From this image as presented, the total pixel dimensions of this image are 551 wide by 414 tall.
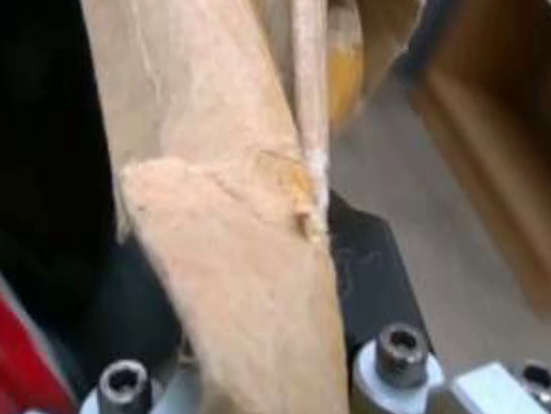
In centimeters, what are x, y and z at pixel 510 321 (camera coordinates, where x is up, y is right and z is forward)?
(-13.1, 35.6, 96.8)

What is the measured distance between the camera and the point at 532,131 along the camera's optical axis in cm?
124.1

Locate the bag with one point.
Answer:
(256,124)

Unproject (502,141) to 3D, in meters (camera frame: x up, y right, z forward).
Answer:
(0.089, 0.411, 1.154)

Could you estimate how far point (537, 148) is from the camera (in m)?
1.206

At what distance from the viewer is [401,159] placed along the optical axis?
110.2 cm

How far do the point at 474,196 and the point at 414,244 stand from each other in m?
0.203

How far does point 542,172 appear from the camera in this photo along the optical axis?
45.47 inches

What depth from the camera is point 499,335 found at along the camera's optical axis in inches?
36.97

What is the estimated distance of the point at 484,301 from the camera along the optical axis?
3.177 feet

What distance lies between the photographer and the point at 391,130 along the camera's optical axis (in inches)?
45.19

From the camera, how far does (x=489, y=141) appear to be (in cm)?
113.2
